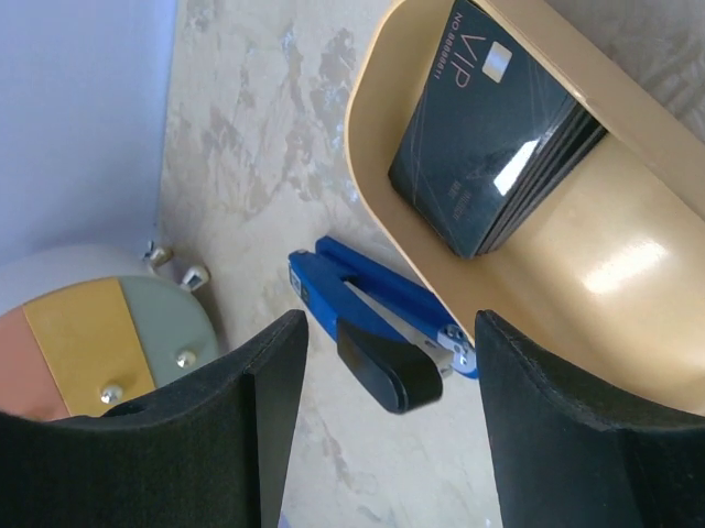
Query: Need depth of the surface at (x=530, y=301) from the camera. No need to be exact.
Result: It's roughly 8 in from the lens.
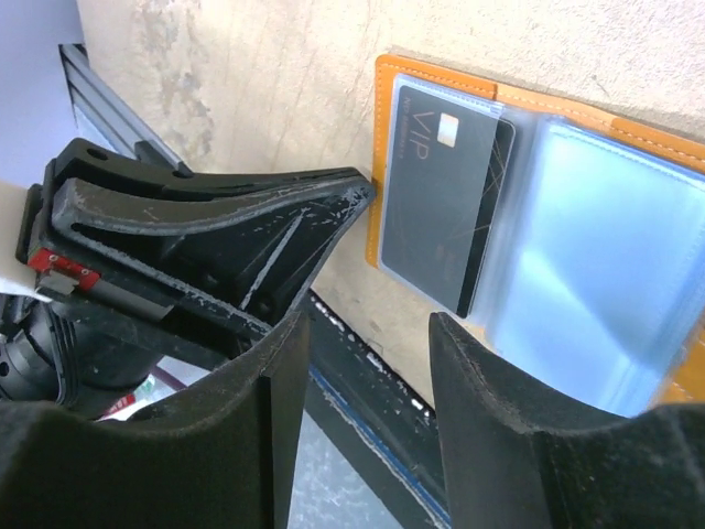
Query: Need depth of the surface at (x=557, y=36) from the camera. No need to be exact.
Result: It's roughly 6 in from the lens.
